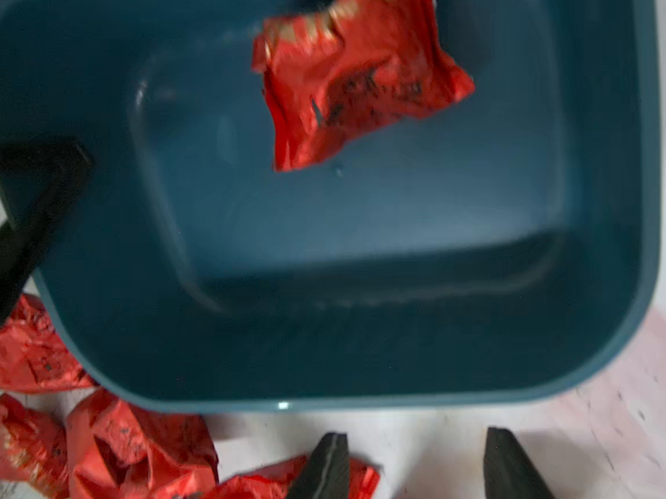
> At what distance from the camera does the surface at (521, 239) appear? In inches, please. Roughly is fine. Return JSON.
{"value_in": 7}
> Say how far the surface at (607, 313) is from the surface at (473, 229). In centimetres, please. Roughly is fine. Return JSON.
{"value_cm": 7}
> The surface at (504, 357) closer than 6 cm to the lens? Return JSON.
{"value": false}
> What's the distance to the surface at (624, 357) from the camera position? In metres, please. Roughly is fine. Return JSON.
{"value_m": 0.17}
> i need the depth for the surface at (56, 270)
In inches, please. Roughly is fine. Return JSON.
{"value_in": 8}
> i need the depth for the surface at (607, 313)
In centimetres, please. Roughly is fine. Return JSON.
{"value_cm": 12}
